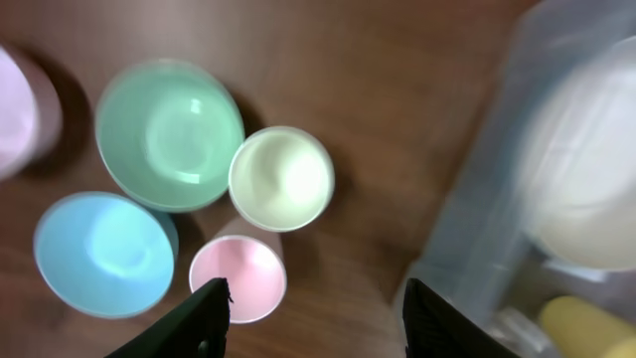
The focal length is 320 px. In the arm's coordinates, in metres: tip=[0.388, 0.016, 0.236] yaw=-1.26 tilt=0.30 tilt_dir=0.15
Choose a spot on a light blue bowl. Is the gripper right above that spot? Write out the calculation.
Light blue bowl: pixel (106, 245)
Going straight down, the gripper lands at: (306, 178)
Error right in the picture ≈ -0.209 m
Error up in the picture ≈ -0.074 m
Picture right, in the arm's axes = (cos(yaw), sin(yaw)) = (cos(-1.26), sin(-1.26)) = (0.306, -0.952)
Picture up, in the arm's axes = (-sin(yaw), cos(yaw)) = (0.952, 0.306)
Move = error right * picture right + error up * picture up = -0.209 * (0.306, -0.952) + (-0.074) * (0.952, 0.306) = (-0.134, 0.176) m
Goal = tip + move = (0.388, 0.016) + (-0.134, 0.176) = (0.254, 0.192) m
Length of the move = sqrt((-0.134)^2 + 0.176^2) = 0.221 m
Lined up (within 0.02 m)? 0.221 >= 0.02, so no
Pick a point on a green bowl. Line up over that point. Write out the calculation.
Green bowl: pixel (169, 127)
Going straight down, the gripper lands at: (306, 178)
Error right in the picture ≈ -0.134 m
Error up in the picture ≈ 0.047 m
Picture right, in the arm's axes = (cos(yaw), sin(yaw)) = (cos(-1.26), sin(-1.26)) = (0.306, -0.952)
Picture up, in the arm's axes = (-sin(yaw), cos(yaw)) = (0.952, 0.306)
Move = error right * picture right + error up * picture up = -0.134 * (0.306, -0.952) + 0.047 * (0.952, 0.306) = (0.004, 0.142) m
Goal = tip + move = (0.388, 0.016) + (0.004, 0.142) = (0.392, 0.158) m
Length of the move = sqrt(0.004^2 + 0.142^2) = 0.142 m
Already lined up (within 0.02 m)? 0.142 >= 0.02, so no
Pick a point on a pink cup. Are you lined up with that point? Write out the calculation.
Pink cup: pixel (239, 258)
Going straight down, the gripper lands at: (306, 178)
Error right in the picture ≈ -0.069 m
Error up in the picture ≈ -0.087 m
Picture right, in the arm's axes = (cos(yaw), sin(yaw)) = (cos(-1.26), sin(-1.26)) = (0.306, -0.952)
Picture up, in the arm's axes = (-sin(yaw), cos(yaw)) = (0.952, 0.306)
Move = error right * picture right + error up * picture up = -0.069 * (0.306, -0.952) + (-0.087) * (0.952, 0.306) = (-0.104, 0.039) m
Goal = tip + move = (0.388, 0.016) + (-0.104, 0.039) = (0.284, 0.055) m
Length of the move = sqrt((-0.104)^2 + 0.039^2) = 0.111 m
Lined up (within 0.02 m)? 0.111 >= 0.02, so no
